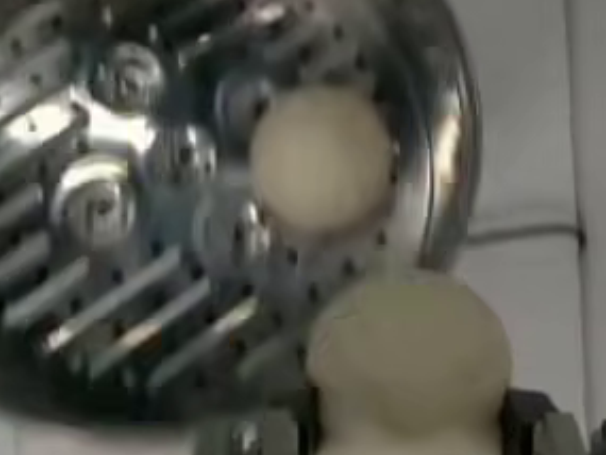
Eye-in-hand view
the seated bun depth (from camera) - 358 mm
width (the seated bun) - 75 mm
